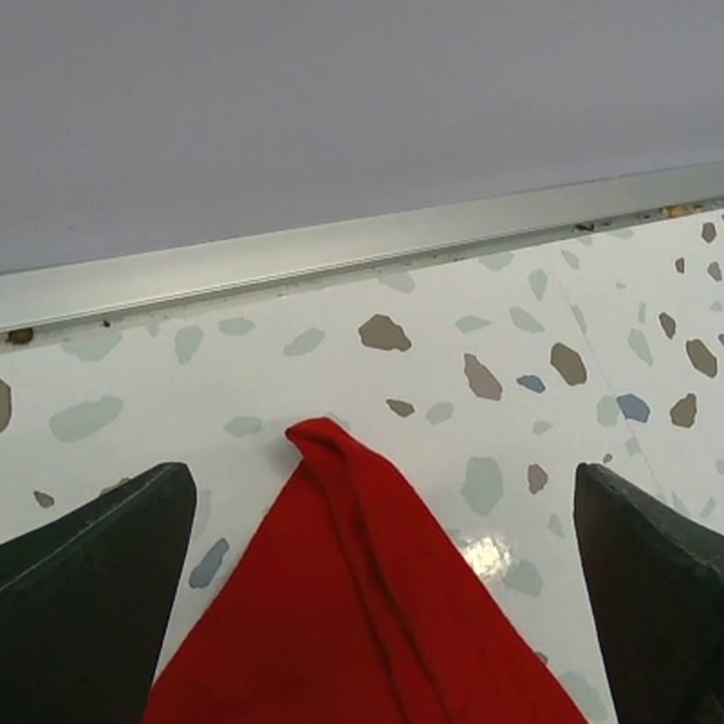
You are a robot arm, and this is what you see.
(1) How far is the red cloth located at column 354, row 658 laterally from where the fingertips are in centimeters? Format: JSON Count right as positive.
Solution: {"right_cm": -1.1}
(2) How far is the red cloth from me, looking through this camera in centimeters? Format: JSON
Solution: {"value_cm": 20.9}
